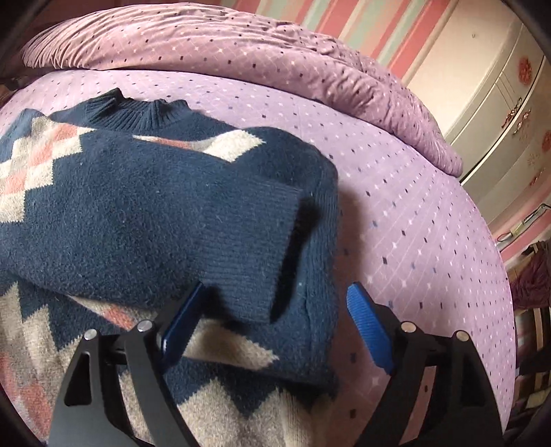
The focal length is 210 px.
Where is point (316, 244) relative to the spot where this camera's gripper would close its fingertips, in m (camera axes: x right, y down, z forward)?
(0.026, -0.024, 0.011)

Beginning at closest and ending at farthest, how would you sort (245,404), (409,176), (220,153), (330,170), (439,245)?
1. (245,404)
2. (220,153)
3. (330,170)
4. (439,245)
5. (409,176)

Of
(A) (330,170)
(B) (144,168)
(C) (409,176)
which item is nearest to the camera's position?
(B) (144,168)

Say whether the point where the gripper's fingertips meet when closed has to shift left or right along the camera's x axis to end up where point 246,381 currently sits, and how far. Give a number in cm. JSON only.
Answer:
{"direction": "left", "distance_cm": 1.9}

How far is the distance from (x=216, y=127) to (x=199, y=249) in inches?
6.38

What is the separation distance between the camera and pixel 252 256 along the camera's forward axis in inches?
4.70

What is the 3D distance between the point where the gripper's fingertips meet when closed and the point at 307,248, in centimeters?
3.0

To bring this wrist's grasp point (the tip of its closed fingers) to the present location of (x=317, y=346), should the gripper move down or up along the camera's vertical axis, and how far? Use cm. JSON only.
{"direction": "down", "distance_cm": 2.7}

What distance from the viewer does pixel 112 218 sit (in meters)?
0.105

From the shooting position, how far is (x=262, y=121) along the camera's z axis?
0.283 metres

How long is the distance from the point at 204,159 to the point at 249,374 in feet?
0.498

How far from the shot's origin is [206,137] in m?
0.202

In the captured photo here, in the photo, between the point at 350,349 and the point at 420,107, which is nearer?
the point at 350,349

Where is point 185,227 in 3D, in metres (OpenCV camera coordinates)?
(-0.054, 0.000, 0.120)

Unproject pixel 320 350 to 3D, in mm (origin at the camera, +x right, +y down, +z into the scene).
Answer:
(24, 67, 98)

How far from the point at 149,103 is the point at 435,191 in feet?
1.863

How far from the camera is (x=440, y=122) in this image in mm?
767

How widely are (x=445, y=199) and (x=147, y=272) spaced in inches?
22.26

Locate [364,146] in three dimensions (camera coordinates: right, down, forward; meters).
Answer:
(0.167, -0.150, 0.357)

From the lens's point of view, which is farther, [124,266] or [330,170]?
[330,170]

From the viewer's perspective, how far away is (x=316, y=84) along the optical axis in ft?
1.312

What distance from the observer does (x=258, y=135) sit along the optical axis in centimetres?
16.8

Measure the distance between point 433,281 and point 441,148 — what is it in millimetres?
619

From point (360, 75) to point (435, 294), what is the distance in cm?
51.1

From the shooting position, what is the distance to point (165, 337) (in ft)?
0.201

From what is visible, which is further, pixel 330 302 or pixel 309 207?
pixel 309 207

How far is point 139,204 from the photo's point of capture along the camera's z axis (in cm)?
11.8
